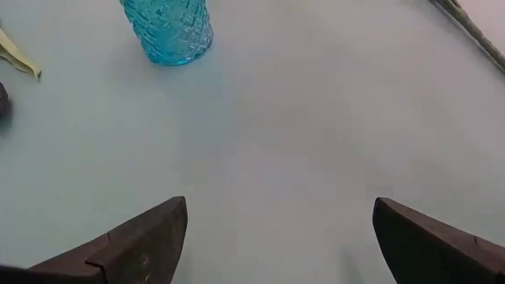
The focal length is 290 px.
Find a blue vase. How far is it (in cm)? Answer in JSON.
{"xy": [171, 21], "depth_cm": 18.3}
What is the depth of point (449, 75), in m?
0.19
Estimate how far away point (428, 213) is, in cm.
14.3
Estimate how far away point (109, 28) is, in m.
0.24
